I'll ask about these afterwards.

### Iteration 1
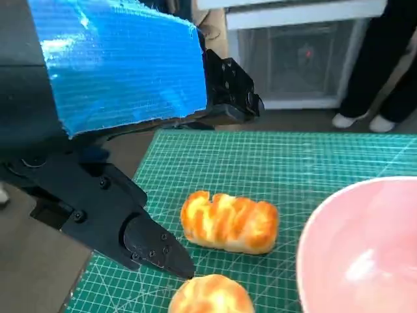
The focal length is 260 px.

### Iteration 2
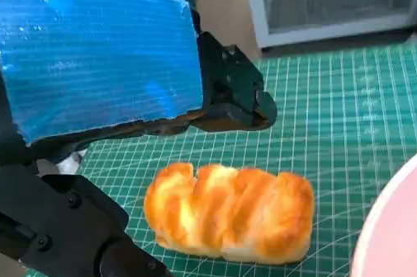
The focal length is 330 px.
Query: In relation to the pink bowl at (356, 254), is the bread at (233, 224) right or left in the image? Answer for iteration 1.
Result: Left
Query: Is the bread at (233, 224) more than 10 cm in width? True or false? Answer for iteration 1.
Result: False
